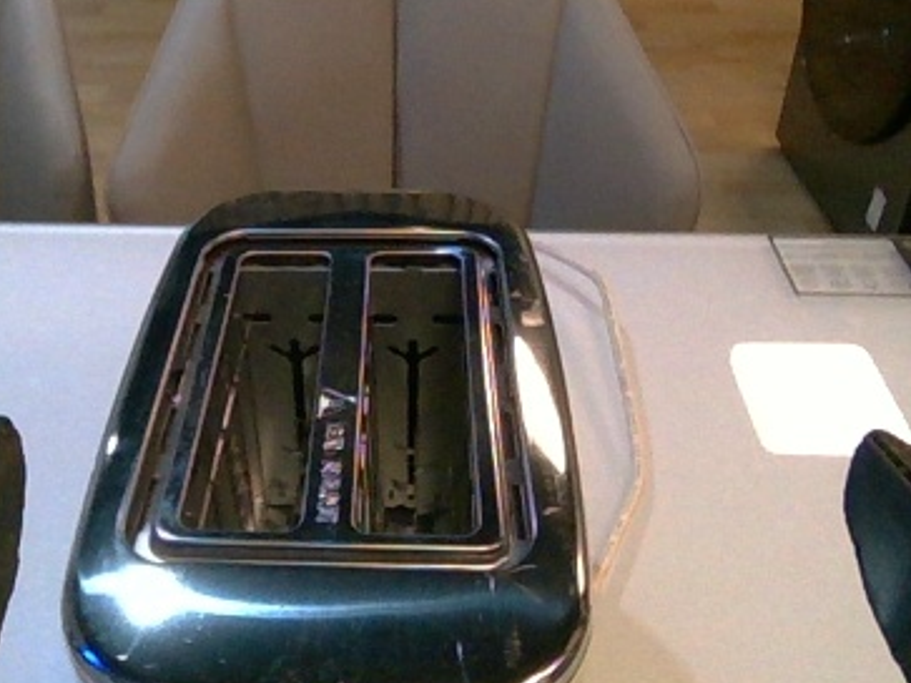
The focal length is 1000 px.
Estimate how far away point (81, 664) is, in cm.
26.5
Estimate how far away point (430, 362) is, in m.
0.436
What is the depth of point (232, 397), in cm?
37.8
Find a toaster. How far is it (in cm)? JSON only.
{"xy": [327, 626], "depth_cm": 26.5}
